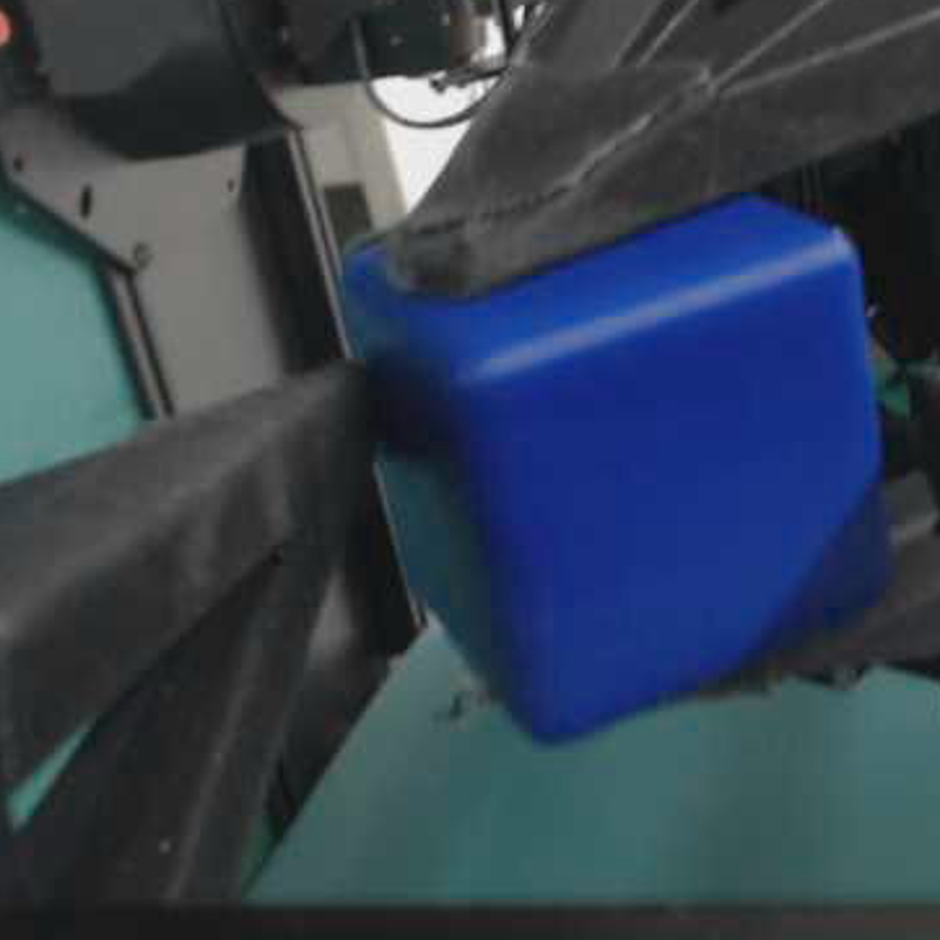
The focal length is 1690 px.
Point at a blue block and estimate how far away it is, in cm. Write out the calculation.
Pixel: (637, 453)
Edge pixels: (395, 502), (879, 439)
Span in pixels = sqrt((879 - 395)**2 + (502 - 439)**2) = 488 px
Actual span ~ 4.6 cm
Depth = focal length * actual span / span in pixels = 1690 * 4.6 / 488 = 15.9 cm
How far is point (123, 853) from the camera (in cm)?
11.7
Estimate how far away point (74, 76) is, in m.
0.558
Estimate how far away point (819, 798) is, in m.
0.695
